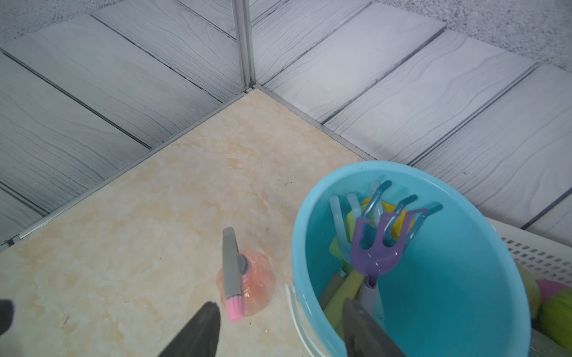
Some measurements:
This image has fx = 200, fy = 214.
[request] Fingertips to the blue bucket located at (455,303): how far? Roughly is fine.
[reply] About 25 cm.
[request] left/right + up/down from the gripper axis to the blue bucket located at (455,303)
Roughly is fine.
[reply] Right 20 cm, down 12 cm.
